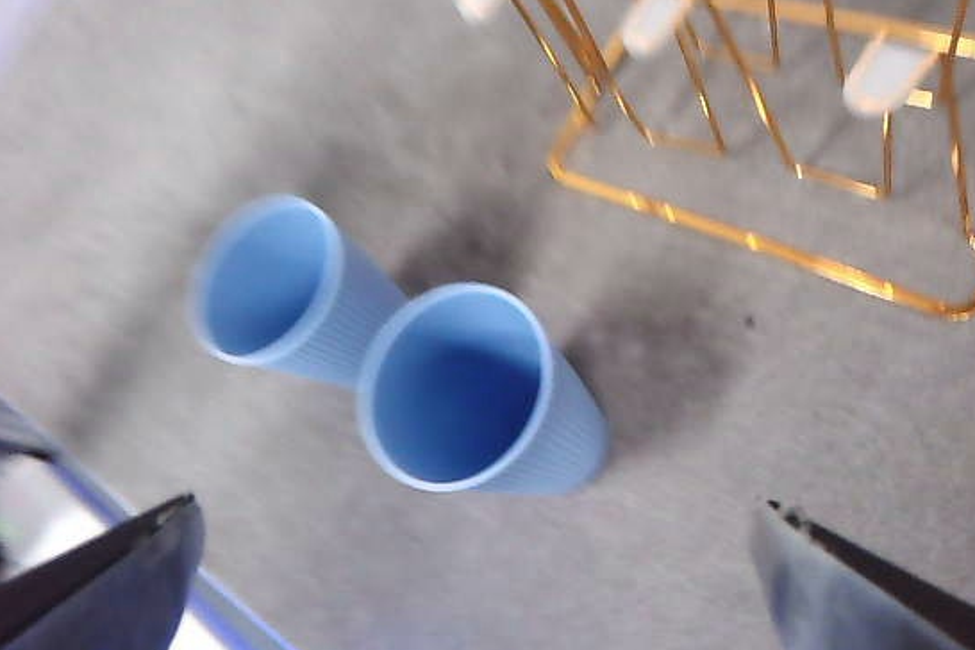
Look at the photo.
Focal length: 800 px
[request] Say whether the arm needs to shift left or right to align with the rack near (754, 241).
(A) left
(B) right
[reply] (B) right
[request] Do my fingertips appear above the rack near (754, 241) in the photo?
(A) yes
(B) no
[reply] (B) no
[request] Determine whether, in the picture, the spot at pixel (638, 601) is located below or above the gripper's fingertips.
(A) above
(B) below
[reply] (B) below
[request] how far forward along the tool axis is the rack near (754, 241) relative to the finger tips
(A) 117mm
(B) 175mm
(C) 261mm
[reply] (C) 261mm
